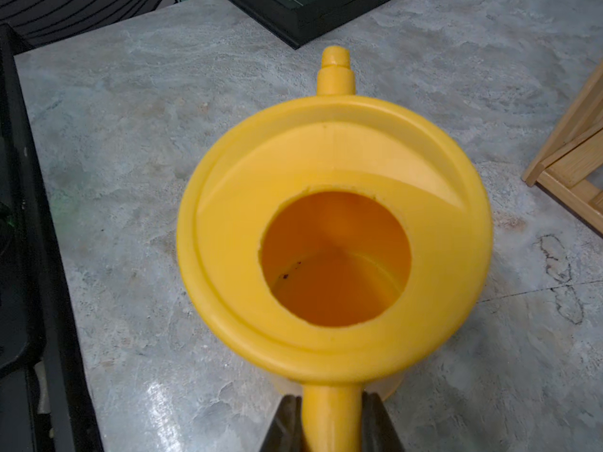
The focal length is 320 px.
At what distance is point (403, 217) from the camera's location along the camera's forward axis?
0.310 feet

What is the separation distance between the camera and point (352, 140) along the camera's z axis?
106mm

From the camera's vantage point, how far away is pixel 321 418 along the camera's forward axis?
0.07 m

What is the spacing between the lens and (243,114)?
291 mm

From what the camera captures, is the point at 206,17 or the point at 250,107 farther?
the point at 206,17

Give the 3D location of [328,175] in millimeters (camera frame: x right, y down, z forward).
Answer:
(9, -15, 103)

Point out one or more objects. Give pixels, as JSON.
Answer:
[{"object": "yellow watering can", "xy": [334, 261]}]

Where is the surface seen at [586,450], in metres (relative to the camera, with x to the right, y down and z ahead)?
(0.144, 0.106, 0.151)

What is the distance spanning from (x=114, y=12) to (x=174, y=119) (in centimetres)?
25.7

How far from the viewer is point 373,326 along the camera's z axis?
0.08 metres

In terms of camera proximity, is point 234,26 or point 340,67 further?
point 234,26

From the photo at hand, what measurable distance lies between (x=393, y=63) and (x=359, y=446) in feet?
1.04

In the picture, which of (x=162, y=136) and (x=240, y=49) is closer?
(x=162, y=136)

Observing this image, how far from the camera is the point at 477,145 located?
251mm

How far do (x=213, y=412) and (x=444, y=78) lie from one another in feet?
1.02

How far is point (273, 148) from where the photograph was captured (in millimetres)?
108

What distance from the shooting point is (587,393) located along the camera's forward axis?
0.16m

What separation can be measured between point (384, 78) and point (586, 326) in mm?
241
